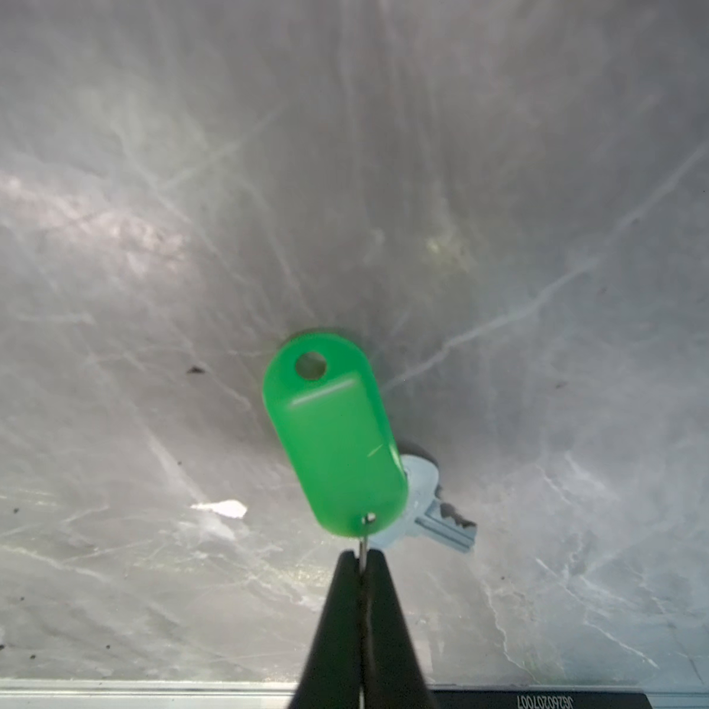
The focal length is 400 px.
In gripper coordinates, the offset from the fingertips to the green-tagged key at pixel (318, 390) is 7 millimetres to the left, 45 millimetres up and 3 millimetres forward.
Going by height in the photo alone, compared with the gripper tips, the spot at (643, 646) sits lower.
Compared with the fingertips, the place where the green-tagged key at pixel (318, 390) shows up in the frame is higher.
